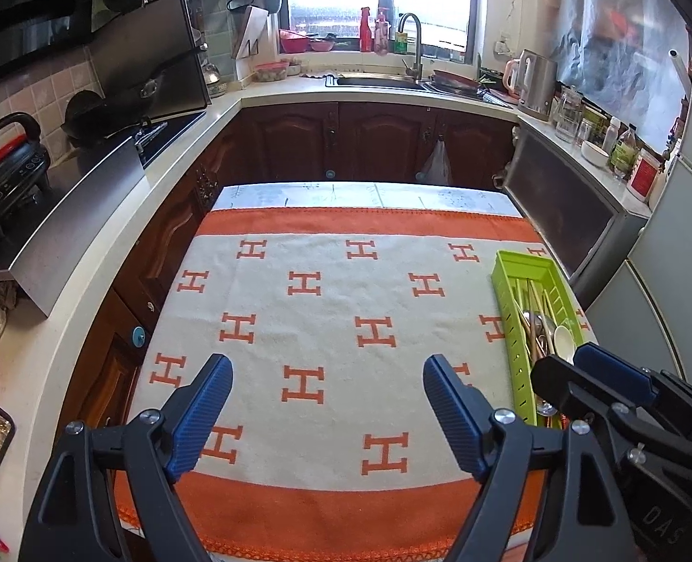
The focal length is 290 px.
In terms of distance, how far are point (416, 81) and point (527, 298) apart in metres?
1.235

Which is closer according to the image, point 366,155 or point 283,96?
point 283,96

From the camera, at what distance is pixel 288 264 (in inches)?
16.84

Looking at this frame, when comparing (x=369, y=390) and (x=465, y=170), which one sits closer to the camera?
(x=369, y=390)

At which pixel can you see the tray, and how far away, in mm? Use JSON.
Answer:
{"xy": [514, 356], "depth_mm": 313}

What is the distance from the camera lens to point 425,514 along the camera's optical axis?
21.0 centimetres

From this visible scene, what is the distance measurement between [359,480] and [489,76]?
1618 millimetres

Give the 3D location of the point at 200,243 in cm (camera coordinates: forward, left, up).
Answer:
(45.4, 25.0, 6.4)

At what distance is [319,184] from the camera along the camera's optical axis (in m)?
0.588

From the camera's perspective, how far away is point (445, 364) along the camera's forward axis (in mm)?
106

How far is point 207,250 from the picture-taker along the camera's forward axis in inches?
17.39

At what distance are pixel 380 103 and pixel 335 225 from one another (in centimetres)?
67.7

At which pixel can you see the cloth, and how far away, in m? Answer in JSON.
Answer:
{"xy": [336, 309], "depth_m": 0.378}

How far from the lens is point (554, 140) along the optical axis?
71.4cm

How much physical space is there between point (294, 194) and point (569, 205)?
2.767 feet

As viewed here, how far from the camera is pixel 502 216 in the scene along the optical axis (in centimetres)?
53.5

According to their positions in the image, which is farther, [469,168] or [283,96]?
[469,168]

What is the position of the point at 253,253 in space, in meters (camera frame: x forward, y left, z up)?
(0.440, 0.146, 0.042)

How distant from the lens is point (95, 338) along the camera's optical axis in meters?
0.287
